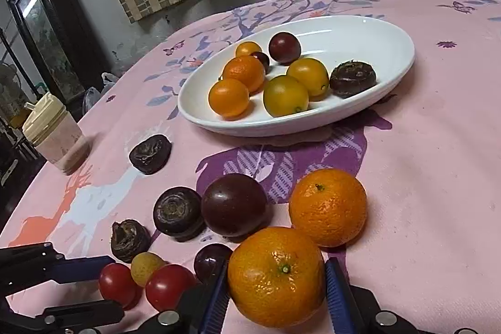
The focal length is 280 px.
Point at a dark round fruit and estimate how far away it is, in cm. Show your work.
Location: (234, 203)
Endpoints: (201, 205), (266, 205)
Span in pixels = 266 - 201 = 65 px
Physical span ≈ 4.0 cm
Distance = focal length * physical span / span in pixels = 280 * 4.0 / 65 = 17.2 cm
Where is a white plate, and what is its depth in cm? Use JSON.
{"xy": [331, 39], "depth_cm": 32.5}
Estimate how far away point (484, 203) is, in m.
0.136
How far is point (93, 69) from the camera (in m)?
1.298
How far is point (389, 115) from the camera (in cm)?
20.7
